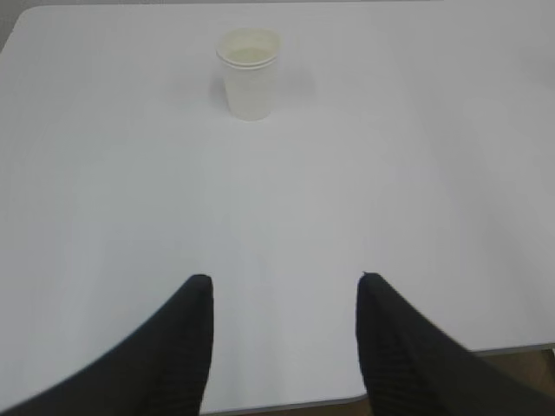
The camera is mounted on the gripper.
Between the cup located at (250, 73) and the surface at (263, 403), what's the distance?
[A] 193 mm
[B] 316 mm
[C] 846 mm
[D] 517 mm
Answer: [B] 316 mm
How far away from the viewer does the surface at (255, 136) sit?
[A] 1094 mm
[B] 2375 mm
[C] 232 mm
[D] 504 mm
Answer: [D] 504 mm
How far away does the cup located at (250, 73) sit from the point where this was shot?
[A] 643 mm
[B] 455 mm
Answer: [B] 455 mm
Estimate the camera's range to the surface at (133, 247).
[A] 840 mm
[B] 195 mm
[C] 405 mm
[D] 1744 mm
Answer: [C] 405 mm
